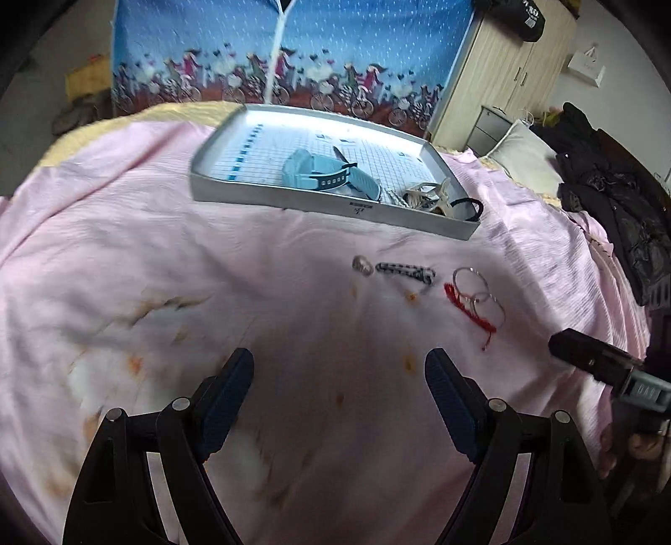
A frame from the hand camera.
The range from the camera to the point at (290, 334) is 5 in.
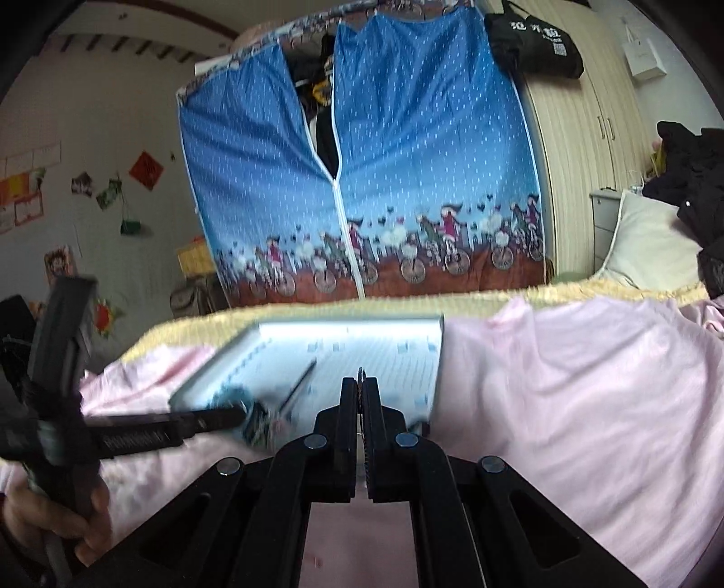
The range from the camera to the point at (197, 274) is 60 in.
